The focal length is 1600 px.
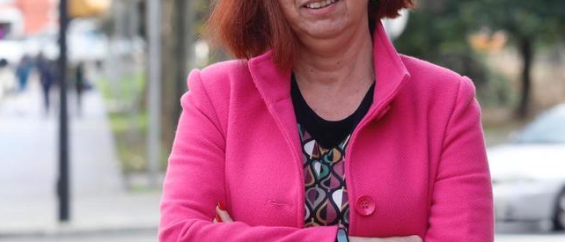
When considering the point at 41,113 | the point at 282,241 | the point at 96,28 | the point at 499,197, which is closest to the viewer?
the point at 282,241

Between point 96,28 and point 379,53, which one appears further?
point 96,28

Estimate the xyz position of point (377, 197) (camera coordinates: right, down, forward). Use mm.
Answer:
(174, 140, 2915)

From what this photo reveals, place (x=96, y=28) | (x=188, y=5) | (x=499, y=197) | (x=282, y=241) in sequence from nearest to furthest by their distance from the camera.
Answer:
1. (x=282, y=241)
2. (x=499, y=197)
3. (x=188, y=5)
4. (x=96, y=28)

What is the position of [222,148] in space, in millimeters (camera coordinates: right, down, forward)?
(-113, 51, 3003)

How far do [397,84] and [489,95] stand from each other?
44170mm

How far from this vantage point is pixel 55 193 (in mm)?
25913

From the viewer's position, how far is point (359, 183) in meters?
2.90

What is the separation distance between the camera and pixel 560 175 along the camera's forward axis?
18.3 m

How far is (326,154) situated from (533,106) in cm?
4104

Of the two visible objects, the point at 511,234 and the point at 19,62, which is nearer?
the point at 511,234

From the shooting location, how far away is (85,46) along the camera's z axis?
262 ft

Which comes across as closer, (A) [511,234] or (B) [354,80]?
(B) [354,80]

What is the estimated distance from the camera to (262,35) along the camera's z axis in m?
3.11

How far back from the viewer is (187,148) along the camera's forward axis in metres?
3.01

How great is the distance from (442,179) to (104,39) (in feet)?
254

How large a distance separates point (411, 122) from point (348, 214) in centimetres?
21

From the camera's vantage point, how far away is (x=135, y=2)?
2052 inches

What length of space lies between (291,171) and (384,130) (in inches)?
7.6

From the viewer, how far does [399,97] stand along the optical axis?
3.02 metres

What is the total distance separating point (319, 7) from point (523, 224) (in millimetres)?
16996

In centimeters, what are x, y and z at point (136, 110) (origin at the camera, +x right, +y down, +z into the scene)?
(-385, -28, 4232)

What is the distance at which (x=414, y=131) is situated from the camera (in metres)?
2.98
